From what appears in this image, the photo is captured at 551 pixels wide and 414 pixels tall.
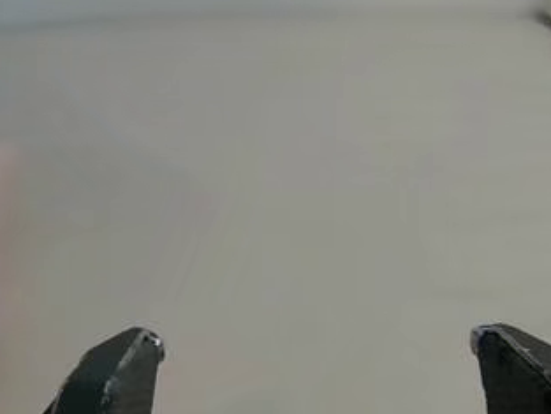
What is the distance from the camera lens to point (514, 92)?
33.26 inches

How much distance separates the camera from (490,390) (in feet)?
0.343

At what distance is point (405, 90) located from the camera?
0.825m

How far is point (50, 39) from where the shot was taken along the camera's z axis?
2.865ft

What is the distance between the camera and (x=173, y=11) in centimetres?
93.5

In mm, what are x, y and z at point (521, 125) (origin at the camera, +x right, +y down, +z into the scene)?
(272, -88, 806)

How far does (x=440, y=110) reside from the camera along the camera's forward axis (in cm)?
81.1

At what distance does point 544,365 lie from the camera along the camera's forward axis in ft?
0.289

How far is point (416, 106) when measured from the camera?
2.657ft

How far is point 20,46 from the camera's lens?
0.862 meters
